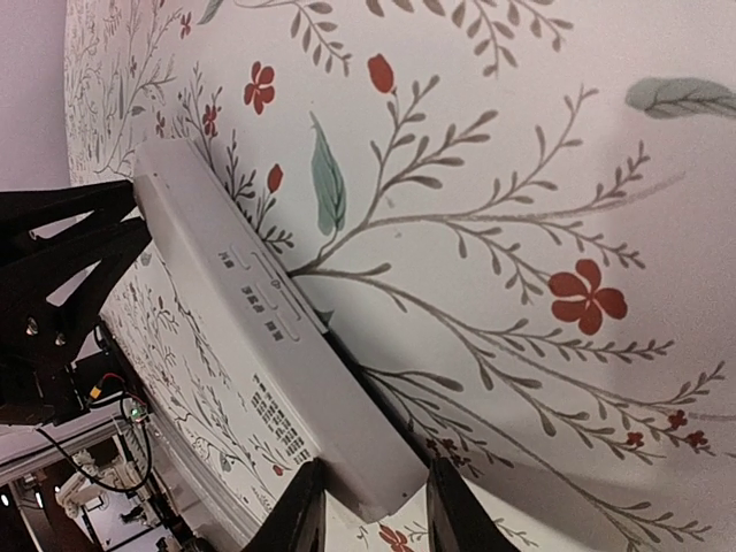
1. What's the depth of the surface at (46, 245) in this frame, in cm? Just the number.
13.9
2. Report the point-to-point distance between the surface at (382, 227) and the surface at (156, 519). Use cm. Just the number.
395.0
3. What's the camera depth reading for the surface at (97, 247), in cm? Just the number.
12.3
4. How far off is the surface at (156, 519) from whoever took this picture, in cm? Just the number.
271.7
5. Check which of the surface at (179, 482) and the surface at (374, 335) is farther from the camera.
surface at (179, 482)
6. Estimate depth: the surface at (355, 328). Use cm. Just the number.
10.8
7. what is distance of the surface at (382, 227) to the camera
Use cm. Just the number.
9.1
